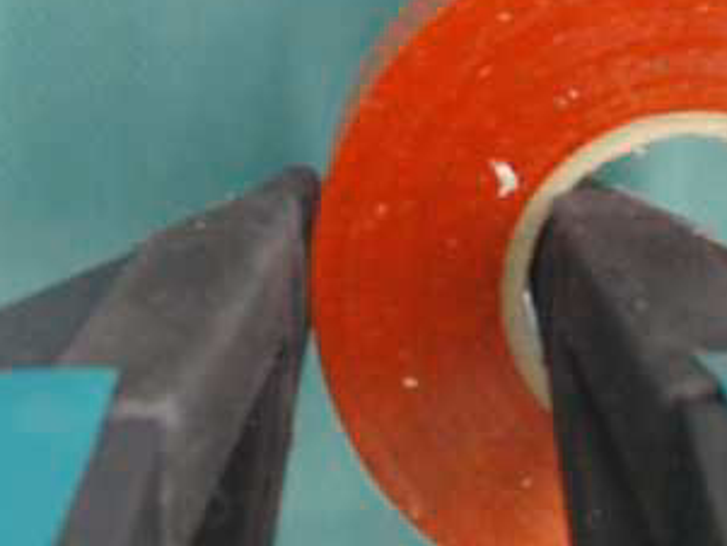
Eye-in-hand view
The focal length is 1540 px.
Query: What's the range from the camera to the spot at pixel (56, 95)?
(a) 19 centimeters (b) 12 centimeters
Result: (a)
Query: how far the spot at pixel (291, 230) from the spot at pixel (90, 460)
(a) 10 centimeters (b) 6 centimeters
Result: (b)
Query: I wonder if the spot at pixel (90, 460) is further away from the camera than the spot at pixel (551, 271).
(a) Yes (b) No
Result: (b)
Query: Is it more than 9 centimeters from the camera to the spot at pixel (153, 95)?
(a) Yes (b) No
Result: (a)
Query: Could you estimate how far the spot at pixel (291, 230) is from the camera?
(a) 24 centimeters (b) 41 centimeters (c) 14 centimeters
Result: (c)
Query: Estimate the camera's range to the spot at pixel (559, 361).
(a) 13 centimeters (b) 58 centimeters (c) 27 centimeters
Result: (a)
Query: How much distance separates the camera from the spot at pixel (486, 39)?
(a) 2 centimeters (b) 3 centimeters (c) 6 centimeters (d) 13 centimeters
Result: (d)
